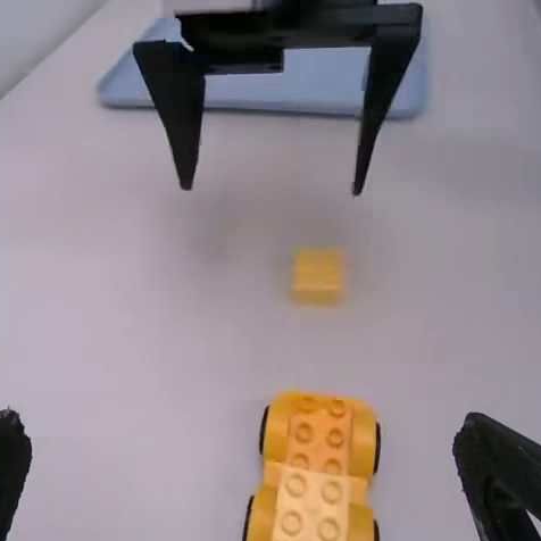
Looking at the small block at (317, 276), how wide is it? Answer: Maybe 0.036 m.
Which one is closer up, the paler block at (310, 504) or the small block at (317, 276)? Answer: It looks like the paler block is nearer.
